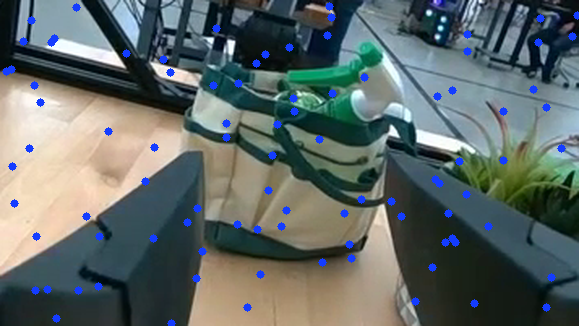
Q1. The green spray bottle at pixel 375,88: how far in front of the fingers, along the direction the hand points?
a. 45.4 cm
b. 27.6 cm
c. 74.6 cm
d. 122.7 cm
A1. b. 27.6 cm

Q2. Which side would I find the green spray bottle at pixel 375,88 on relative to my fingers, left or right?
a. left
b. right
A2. b. right

